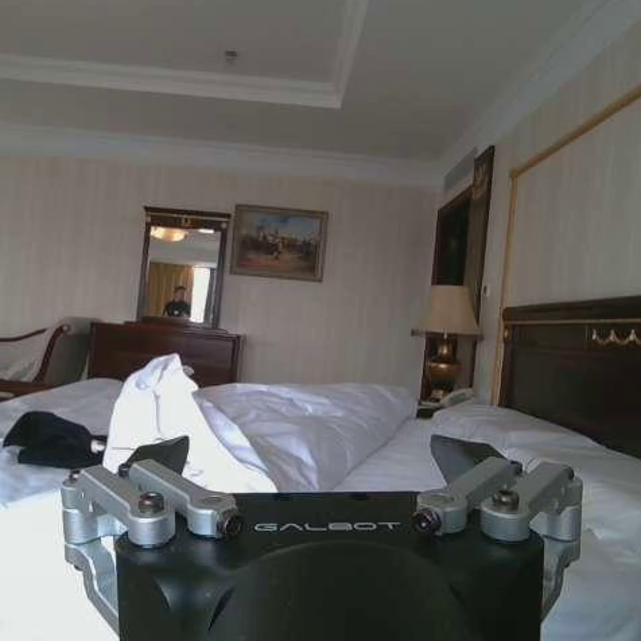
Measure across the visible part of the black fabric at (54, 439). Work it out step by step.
True size: about 19.3 cm
Opposite edges: (6, 434), (91, 444)
Size in the image = sqrt((91 - 6)^2 + (444 - 434)^2) = 86 px
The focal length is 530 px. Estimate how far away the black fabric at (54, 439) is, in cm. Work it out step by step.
Distance from the camera = focal length * true size / size in the image = 530 * 19.3 / 86 = 118.9 cm
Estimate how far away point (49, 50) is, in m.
3.347
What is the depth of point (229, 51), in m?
3.184
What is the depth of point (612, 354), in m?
1.888
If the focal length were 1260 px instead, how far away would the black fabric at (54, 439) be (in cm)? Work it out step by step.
Distance from the camera = focal length * true size / size in the image = 1260 * 19.3 / 86 = 282.8 cm
